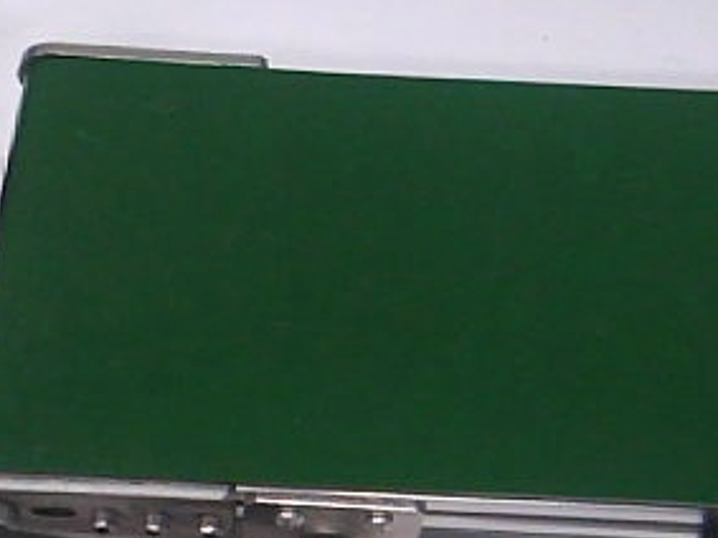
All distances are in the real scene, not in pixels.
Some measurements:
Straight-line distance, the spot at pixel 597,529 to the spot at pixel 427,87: 15.4 cm.
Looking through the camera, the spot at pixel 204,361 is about 34.8 cm away.
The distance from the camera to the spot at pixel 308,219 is 37.8 cm.
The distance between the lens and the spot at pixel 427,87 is 41.0 cm.
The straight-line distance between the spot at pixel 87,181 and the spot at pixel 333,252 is 7.9 cm.
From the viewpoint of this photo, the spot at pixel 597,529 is 34.0 cm away.
